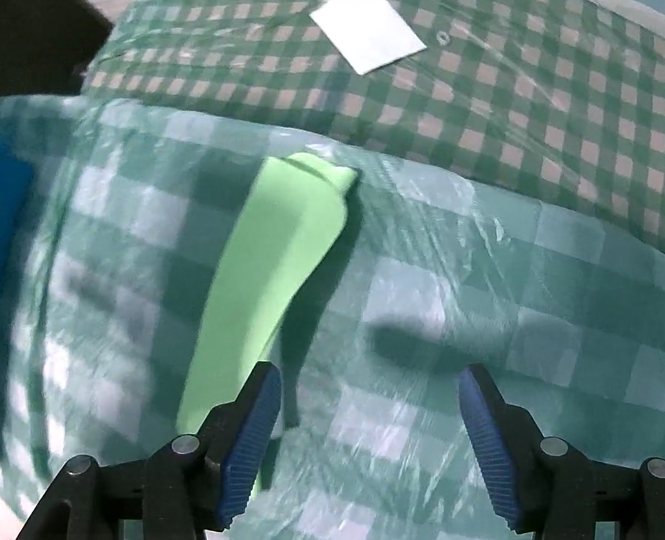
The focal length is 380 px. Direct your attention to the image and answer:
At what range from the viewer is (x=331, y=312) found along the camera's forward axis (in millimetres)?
173

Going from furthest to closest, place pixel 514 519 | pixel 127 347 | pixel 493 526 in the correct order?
pixel 127 347 → pixel 493 526 → pixel 514 519

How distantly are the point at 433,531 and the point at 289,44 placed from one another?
0.67m

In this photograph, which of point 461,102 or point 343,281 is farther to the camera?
point 461,102

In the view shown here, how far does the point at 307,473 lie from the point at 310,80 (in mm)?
540

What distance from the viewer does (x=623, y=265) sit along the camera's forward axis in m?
0.14

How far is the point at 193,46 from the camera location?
0.60 meters

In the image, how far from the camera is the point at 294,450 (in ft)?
0.56

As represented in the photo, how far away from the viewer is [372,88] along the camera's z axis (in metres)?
0.51

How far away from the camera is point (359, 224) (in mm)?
173

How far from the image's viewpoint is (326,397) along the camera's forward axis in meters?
0.17

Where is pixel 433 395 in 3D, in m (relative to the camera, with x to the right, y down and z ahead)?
(0.044, 0.056, 0.161)

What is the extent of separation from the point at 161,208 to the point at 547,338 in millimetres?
207

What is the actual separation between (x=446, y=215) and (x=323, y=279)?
63mm

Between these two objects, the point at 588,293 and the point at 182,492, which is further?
the point at 588,293

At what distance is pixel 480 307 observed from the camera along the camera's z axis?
0.16 m

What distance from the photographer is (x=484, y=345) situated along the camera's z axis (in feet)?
0.52

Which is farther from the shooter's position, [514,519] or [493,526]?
[493,526]

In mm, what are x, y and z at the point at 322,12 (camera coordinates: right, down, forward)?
(-27, -438, 547)

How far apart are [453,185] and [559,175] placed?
1.307ft

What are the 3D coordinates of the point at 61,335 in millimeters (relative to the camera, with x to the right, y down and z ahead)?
(-185, 42, 209)

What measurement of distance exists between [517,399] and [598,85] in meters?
0.57

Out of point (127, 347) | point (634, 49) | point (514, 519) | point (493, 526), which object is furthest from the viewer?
point (634, 49)
